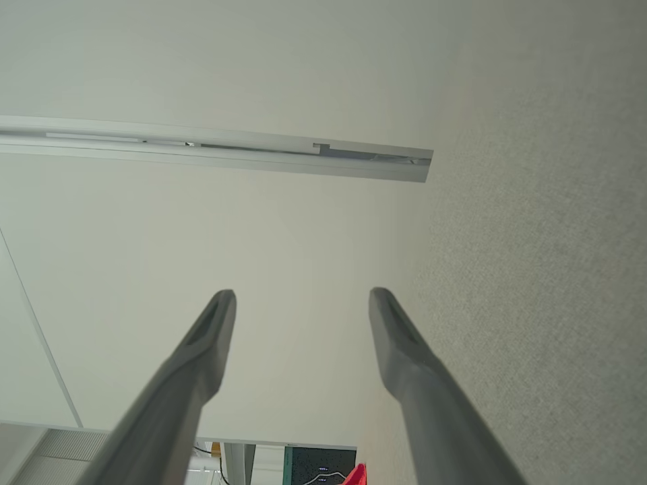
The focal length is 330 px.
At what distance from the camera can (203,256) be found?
689mm

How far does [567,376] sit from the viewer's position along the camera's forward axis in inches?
6.70

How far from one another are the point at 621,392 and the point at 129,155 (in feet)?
2.19

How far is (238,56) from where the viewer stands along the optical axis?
508 mm

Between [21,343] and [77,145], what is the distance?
0.62 m

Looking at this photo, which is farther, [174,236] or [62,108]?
[174,236]

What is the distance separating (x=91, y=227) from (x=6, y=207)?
0.18m

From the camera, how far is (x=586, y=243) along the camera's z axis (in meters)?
0.17

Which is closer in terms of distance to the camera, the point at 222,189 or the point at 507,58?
the point at 507,58

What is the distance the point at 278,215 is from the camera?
653mm

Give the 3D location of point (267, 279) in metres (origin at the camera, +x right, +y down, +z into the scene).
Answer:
(-0.127, 0.082, 0.725)

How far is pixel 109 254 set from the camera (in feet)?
2.21

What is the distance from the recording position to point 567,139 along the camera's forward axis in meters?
0.18

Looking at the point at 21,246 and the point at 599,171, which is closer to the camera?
the point at 599,171

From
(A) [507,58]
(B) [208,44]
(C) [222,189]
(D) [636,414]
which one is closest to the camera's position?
(D) [636,414]

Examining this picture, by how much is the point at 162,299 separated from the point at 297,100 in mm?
532

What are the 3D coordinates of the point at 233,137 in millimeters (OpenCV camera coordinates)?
(-159, -183, 568)

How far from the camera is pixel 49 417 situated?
37.54 inches

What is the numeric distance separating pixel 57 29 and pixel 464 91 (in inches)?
23.40

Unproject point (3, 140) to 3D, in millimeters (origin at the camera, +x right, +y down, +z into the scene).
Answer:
(-572, -183, 531)

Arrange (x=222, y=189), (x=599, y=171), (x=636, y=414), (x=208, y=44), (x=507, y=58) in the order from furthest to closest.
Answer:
(x=222, y=189) → (x=208, y=44) → (x=507, y=58) → (x=599, y=171) → (x=636, y=414)

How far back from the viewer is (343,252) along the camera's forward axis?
0.70 meters

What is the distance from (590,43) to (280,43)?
442 mm
